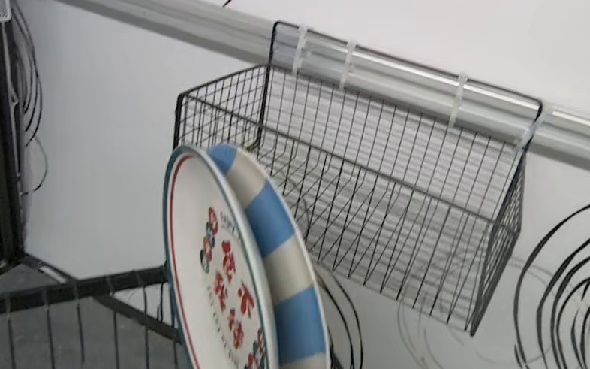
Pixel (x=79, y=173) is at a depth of 76.0cm.
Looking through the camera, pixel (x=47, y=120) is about 75.8cm away.
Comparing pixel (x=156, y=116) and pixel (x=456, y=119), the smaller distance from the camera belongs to pixel (x=456, y=119).
